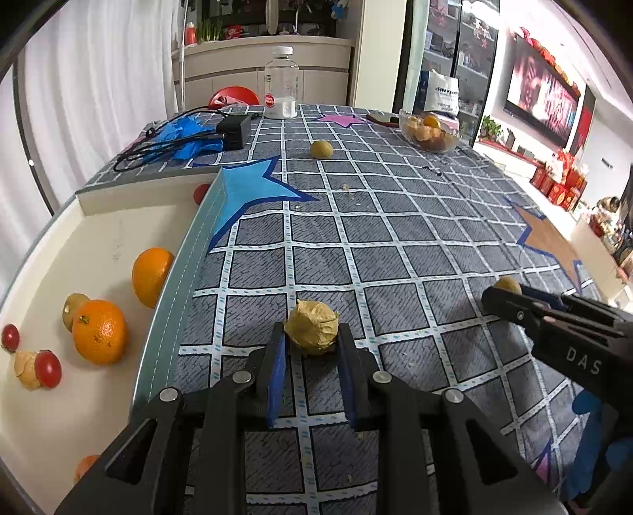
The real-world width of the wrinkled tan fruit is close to 1.0 inches.
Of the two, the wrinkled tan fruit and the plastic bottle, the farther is the plastic bottle.
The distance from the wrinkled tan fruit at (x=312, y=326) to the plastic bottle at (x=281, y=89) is 18.3 inches.
